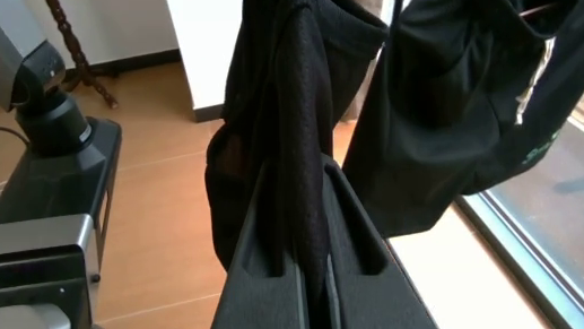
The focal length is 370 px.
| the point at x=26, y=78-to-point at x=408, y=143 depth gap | 14.1 cm |
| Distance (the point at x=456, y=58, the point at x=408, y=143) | 13.2 cm |
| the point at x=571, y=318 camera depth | 108.3 cm |
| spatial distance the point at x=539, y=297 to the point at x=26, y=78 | 139.4 cm |
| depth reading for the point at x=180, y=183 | 155.2 cm |
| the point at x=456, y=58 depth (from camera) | 45.6 cm |
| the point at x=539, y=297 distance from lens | 114.4 cm |
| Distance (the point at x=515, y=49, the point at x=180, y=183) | 134.7 cm |
